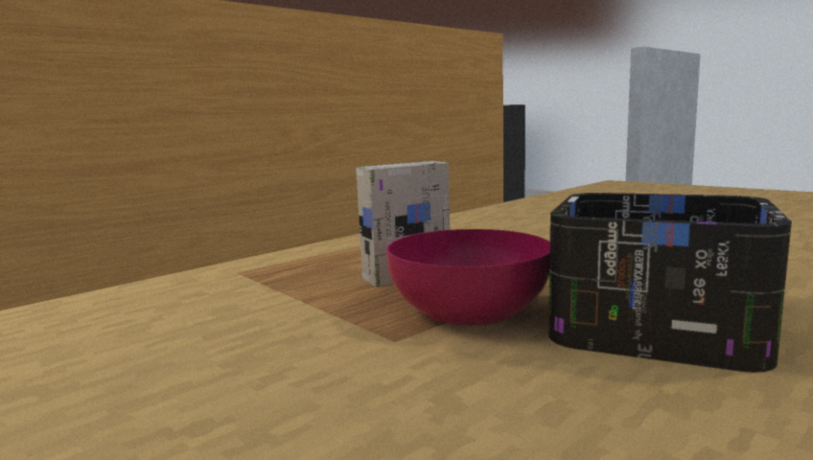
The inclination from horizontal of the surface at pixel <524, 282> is 80°.
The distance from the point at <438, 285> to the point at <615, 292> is 13 centimetres.
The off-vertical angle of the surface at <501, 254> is 17°.
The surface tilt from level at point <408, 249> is 84°.
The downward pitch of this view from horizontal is 11°.
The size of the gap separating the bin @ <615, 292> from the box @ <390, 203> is 14 centimetres.
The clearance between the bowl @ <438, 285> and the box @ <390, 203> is 3 centimetres.
